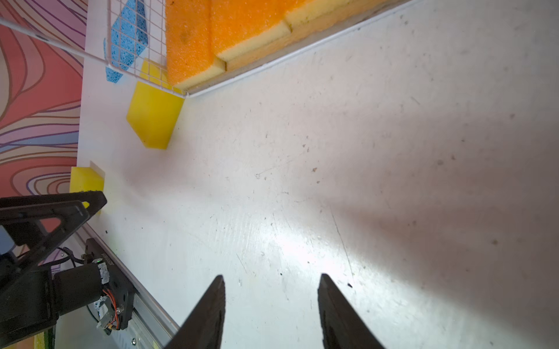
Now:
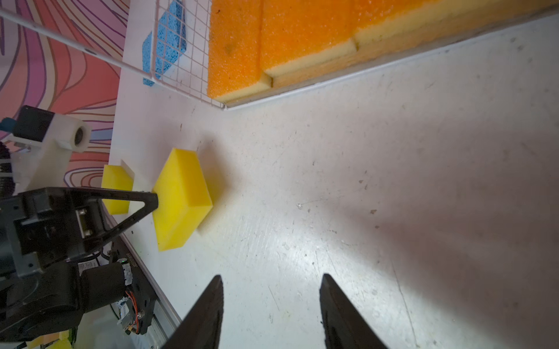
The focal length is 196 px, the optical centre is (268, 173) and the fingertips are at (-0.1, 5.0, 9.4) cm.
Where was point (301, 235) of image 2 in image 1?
[260, 202]
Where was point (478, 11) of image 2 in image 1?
out of view
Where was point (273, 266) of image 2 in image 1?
[239, 234]
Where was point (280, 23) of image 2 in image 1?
[225, 10]
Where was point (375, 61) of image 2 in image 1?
[306, 40]
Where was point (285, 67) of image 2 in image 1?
[234, 51]
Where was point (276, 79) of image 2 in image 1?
[229, 63]
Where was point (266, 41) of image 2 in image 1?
[215, 27]
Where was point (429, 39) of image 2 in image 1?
[342, 19]
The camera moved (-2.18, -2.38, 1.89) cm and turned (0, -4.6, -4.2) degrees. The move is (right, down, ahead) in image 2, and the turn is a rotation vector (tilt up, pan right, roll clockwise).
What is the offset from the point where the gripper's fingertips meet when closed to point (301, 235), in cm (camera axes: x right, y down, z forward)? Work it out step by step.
In image 1: (260, 202)
Lens distortion: small
With the camera's turn undone = (260, 202) rotated by (0, 4.6, 4.2) degrees = (274, 202)
Parallax in y = 202 - 235 = -33 px
Pixels from centre = 202 - 173 = 29 px
Depth = (focal length * move down - pixels from centre * move ahead) / parallax = (196 * (-2.38) - 29 * 1.89) / (-33) = (-466.48 - 54.81) / (-33) = -521.29 / (-33) = 15.8 cm
Right of the camera ~ 2.6 cm
Down from the camera ~ 4.7 cm
From the fingertips = (right, down, depth) - fingertips = (2.6, 4.7, 15.8) - (-0.1, 5.0, 9.4) = (2.7, -0.3, 6.4) cm
Between the fingers? no
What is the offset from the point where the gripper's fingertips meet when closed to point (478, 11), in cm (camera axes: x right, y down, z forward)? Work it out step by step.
In image 1: out of view, so can't triangulate
Estimated depth ~ 9.7 cm
Right of the camera ~ 10.5 cm
Down from the camera ~ -7.5 cm
From the fingertips = (right, down, depth) - fingertips = (10.5, -7.5, 9.7) - (-0.1, 5.0, 9.4) = (10.6, -12.5, 0.3) cm
Between the fingers? no
